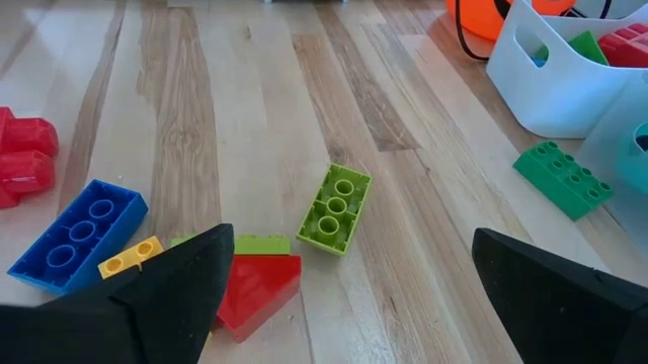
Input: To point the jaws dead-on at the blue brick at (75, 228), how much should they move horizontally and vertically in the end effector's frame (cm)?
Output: 15 cm left and 3 cm down
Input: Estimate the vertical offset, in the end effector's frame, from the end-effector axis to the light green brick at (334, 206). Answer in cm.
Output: 4 cm down
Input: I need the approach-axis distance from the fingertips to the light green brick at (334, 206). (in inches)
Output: about 4 in
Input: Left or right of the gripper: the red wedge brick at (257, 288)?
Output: left
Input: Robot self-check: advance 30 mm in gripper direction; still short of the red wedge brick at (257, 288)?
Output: yep
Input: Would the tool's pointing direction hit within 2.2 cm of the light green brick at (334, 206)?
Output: nope
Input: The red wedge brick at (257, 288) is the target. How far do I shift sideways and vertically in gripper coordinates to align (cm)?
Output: 4 cm left and 5 cm down
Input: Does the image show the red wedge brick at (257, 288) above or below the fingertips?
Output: below
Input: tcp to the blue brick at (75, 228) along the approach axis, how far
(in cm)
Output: about 7 cm
